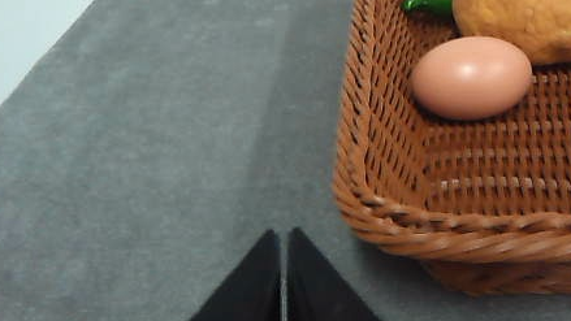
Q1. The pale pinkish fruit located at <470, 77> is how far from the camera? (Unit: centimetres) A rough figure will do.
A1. 29 cm

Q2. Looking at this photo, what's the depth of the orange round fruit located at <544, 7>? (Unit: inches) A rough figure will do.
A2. 12 in

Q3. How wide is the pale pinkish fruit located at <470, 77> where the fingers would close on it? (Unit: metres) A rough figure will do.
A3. 0.06 m

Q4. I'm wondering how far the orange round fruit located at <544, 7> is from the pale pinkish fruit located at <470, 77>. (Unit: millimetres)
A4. 59 mm

